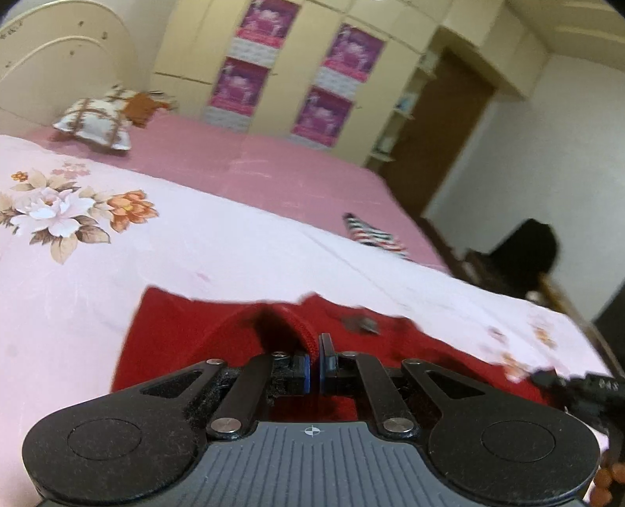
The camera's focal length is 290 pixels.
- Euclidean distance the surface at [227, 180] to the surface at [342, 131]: 1.65 m
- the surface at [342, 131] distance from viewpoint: 2.39 m
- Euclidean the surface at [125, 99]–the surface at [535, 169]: 3.26 m
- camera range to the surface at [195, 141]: 1.39 m
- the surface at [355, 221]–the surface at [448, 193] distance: 2.66 m
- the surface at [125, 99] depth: 1.26 m
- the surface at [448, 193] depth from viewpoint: 3.25 m
